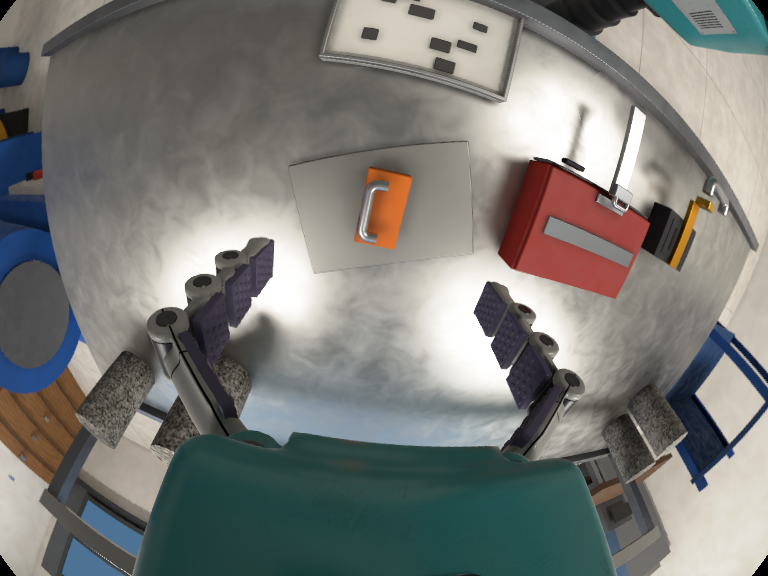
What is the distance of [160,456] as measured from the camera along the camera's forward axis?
0.302 meters

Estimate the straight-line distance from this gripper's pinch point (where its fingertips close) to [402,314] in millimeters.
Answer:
278

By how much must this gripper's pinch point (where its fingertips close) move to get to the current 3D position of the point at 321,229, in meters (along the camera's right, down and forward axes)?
(-0.078, -0.069, 0.198)

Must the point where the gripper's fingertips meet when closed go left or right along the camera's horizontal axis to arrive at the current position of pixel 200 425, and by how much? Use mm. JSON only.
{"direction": "left", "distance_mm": 44}

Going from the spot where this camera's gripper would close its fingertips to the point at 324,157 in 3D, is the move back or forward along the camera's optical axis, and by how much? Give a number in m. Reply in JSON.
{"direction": "forward", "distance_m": 0.157}

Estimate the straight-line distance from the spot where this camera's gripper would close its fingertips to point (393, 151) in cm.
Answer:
21.6

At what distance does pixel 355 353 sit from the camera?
461 millimetres

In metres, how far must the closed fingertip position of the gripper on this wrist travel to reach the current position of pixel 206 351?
0.094

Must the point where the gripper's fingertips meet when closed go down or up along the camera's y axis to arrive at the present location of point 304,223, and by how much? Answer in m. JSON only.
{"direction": "up", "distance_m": 0.077}

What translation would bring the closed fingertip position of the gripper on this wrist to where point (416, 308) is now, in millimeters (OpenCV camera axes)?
(50, 36, 268)

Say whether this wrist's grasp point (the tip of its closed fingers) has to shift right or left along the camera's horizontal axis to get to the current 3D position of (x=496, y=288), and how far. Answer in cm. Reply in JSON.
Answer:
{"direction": "right", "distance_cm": 6.2}

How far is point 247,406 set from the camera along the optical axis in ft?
1.803

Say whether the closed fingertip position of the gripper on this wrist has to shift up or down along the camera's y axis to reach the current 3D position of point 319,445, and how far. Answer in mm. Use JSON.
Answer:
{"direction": "down", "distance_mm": 34}

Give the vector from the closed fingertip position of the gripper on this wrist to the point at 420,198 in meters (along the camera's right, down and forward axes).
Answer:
(0.046, -0.103, 0.180)

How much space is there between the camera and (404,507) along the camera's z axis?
33mm

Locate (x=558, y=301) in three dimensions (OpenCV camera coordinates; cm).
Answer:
(29.6, 2.3, 41.4)

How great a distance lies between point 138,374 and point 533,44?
0.964 m

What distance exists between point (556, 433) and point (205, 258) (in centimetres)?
95.4

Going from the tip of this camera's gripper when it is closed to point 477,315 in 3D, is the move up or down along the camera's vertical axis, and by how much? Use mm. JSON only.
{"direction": "down", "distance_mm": 21}

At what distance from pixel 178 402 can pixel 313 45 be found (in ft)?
1.834
